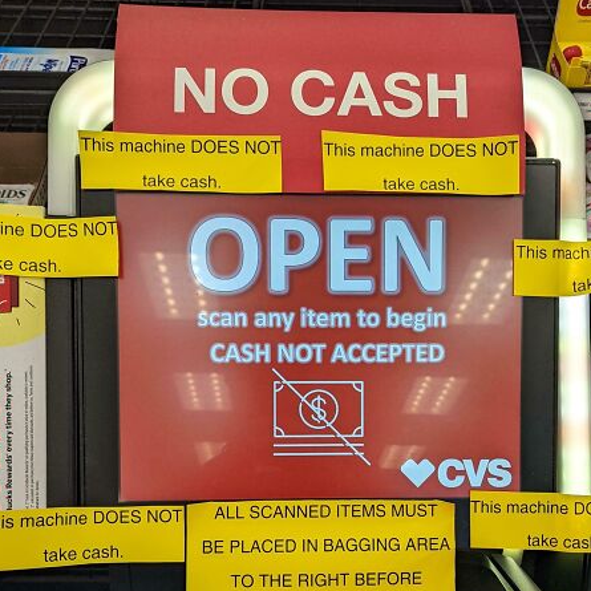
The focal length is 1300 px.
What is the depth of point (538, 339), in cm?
95.8
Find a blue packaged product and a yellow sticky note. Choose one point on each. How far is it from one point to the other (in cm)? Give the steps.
Blue packaged product: pixel (27, 59), depth ≈ 127.3 cm
Yellow sticky note: pixel (319, 565), depth ≈ 93.3 cm
Offset in the image plane ≈ 53.7 cm
Depth offset = 127.3 - 93.3 = 34.0 cm
Straight-line distance = √(offset in the image plane² + depth offset²) = √(53.7² + 34.0²) = 63.6 cm
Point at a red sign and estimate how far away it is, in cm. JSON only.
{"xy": [315, 79], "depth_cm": 94.7}
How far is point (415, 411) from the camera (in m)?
0.952
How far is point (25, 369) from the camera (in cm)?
95.4
